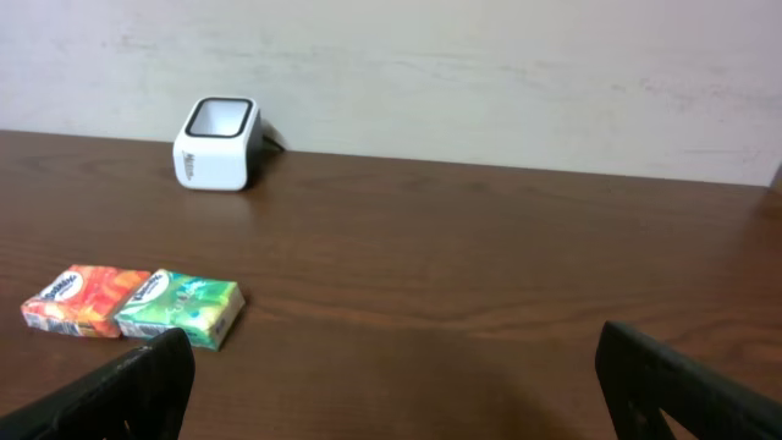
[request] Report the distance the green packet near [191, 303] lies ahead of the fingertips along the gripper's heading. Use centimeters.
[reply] 16.2cm
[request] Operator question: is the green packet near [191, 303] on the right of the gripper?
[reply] no
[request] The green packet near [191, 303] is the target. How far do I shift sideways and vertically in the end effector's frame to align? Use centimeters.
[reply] left 14.3cm and down 10.4cm
